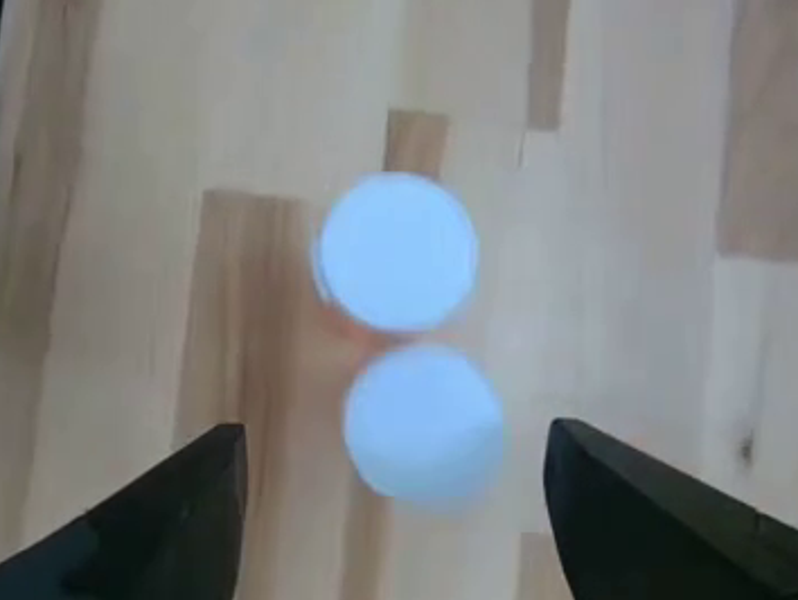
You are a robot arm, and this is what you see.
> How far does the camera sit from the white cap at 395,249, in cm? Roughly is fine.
12 cm
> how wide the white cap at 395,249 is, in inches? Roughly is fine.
1 in
